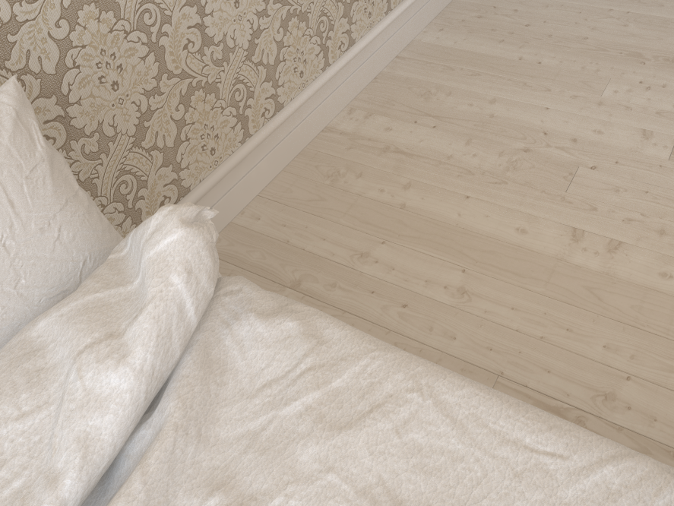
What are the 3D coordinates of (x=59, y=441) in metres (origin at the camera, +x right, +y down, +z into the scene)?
(-0.26, 0.18, 0.67)

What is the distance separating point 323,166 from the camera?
1.81 meters

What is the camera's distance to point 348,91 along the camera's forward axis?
1980mm

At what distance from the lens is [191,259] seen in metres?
0.75

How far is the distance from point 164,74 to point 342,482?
0.96m

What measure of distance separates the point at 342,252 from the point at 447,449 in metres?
0.91

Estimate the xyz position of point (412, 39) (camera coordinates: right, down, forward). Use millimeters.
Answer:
(259, -734, 2235)

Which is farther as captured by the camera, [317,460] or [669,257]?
[669,257]

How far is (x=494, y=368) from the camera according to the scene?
1314mm

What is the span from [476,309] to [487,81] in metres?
0.89

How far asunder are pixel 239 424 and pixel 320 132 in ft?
4.25

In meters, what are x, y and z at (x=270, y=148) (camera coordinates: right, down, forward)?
(-0.17, -0.27, 1.74)

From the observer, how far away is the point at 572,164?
5.58ft

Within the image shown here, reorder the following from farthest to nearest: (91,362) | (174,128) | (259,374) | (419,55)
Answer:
(419,55) > (174,128) > (259,374) > (91,362)

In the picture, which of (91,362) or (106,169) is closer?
(91,362)

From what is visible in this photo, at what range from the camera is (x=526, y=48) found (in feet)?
6.97

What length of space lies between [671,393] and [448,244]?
54 centimetres

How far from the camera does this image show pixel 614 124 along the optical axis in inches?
70.6

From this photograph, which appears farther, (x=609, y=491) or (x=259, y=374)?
(x=259, y=374)

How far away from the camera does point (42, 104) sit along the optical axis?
1140 millimetres

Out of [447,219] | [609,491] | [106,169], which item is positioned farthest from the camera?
[447,219]

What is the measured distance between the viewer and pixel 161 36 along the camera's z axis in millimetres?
1308

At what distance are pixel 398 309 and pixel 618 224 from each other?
1.84 ft
